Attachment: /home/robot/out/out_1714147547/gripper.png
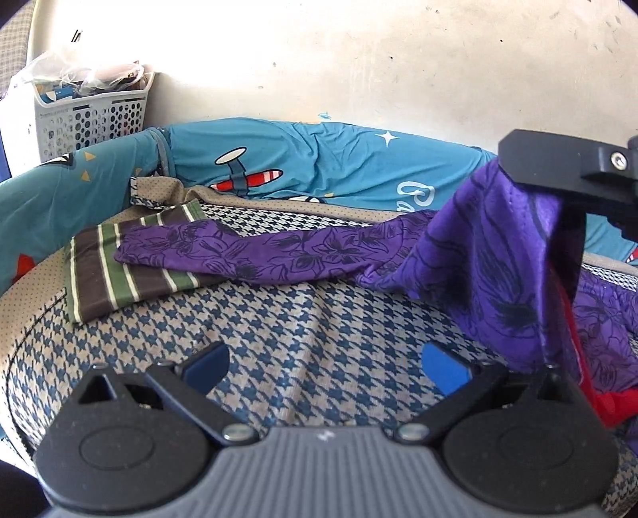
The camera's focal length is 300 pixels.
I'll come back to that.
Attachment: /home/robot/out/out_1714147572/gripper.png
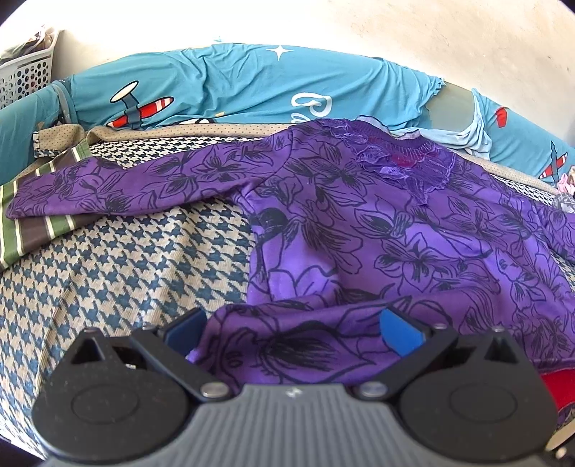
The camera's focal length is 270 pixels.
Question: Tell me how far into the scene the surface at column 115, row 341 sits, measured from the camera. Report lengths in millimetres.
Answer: ~79 millimeters

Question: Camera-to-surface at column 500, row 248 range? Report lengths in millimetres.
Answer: ~262 millimeters

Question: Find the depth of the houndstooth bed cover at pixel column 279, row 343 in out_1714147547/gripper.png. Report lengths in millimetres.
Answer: ~292 millimeters

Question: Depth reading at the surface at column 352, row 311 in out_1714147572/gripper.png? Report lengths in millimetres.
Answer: ~153 millimeters

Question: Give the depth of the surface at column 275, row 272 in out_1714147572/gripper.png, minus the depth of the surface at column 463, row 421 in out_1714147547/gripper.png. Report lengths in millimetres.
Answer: 153 millimeters

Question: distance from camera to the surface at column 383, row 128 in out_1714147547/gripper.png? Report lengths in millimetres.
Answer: ~604 millimeters

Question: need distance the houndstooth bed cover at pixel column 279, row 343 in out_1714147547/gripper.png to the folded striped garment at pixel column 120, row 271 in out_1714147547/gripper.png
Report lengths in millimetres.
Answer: ~230 millimeters

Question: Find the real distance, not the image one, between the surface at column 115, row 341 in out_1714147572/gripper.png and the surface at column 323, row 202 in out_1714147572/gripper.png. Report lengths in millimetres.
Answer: ~257 millimeters

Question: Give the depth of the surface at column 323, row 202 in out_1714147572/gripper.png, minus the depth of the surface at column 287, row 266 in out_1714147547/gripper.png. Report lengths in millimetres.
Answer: -72 millimeters

